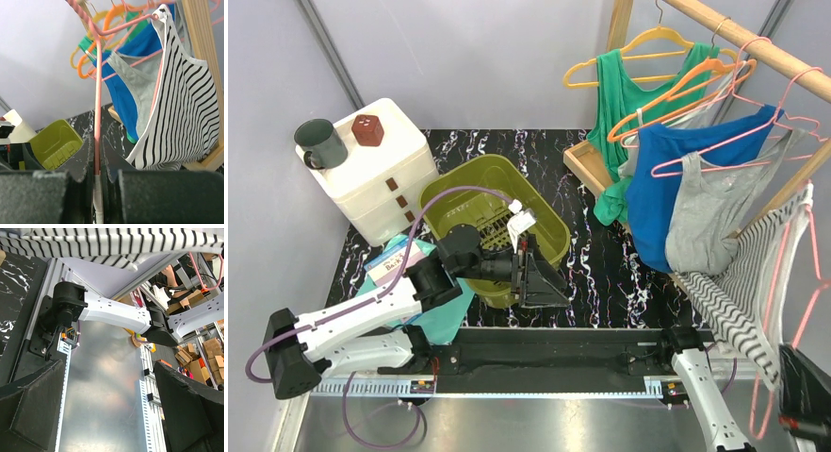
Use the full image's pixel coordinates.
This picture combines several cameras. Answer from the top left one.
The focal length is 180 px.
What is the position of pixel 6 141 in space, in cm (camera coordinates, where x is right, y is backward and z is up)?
(-28.2, -46.8, -7.8)

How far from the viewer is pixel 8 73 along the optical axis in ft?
3.430

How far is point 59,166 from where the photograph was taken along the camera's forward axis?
0.267ft

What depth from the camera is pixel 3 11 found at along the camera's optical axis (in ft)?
2.803

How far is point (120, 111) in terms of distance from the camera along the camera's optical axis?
2.141 feet

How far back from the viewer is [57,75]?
3.442 ft

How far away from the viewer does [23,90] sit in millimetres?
1114

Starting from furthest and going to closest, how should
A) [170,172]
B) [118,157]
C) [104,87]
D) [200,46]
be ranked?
[104,87], [200,46], [118,157], [170,172]

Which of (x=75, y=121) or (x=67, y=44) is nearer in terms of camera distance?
(x=67, y=44)

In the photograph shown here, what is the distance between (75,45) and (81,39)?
4.1 cm

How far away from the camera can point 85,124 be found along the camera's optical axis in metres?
1.081

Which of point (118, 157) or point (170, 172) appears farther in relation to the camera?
point (118, 157)

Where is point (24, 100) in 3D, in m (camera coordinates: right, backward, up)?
(-0.574, -1.158, 0.078)

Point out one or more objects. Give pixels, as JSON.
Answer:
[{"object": "pink hanger", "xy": [97, 116]}]

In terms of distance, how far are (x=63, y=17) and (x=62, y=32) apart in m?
0.072

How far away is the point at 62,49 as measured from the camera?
0.957 m

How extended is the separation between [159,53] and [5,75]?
954 mm

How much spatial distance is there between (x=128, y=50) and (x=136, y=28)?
181 millimetres
